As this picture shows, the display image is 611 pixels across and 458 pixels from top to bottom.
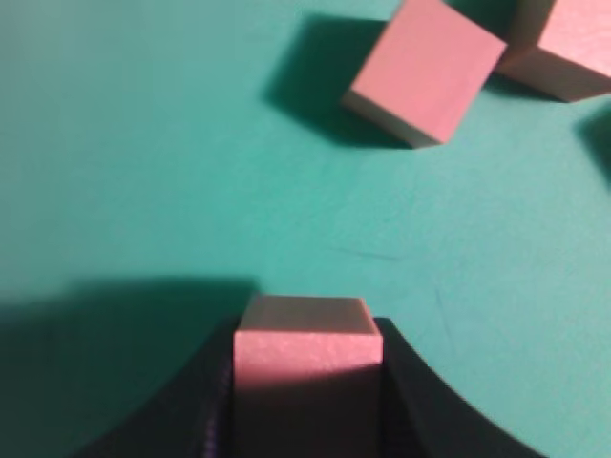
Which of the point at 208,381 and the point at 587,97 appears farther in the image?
the point at 587,97

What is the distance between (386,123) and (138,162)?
3.07 inches

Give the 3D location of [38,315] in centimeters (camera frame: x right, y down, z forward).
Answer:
(-8.6, 3.3, 15.1)

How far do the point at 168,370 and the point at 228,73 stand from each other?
0.10 meters

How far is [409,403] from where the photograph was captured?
3.17 inches

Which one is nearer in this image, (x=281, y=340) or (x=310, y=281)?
(x=281, y=340)

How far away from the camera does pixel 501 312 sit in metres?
0.16

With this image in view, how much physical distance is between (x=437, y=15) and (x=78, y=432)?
6.56 inches

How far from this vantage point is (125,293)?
5.96 inches

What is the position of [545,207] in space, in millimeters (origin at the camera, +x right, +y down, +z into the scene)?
(78, -1, 155)

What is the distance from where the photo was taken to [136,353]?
15.3 cm

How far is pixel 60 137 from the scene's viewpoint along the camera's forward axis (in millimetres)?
148

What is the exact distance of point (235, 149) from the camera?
0.15 metres

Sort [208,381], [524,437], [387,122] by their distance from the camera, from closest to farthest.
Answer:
1. [208,381]
2. [387,122]
3. [524,437]

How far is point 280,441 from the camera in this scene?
9.8cm

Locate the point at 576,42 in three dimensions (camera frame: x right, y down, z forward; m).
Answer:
(0.070, -0.044, 0.123)

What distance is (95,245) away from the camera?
15.0 cm

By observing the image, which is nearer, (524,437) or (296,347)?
(296,347)

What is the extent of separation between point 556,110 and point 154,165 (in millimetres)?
131

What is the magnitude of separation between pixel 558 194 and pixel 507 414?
0.248ft

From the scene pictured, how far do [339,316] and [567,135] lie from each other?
0.336 ft

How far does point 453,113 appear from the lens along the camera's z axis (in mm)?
123

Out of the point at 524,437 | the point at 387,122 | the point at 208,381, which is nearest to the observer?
the point at 208,381
